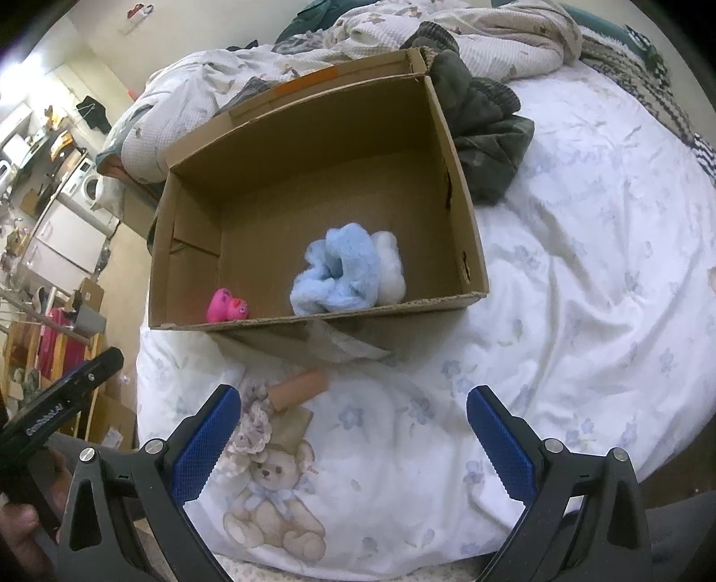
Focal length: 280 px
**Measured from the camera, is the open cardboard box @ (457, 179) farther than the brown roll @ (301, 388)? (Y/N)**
N

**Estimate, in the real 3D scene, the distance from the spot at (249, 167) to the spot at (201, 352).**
The distance of the spot at (249, 167) from the spot at (201, 352) is about 22.1 cm.

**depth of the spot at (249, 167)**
The z-distance from the camera to the spot at (249, 167) is 26.3 cm.

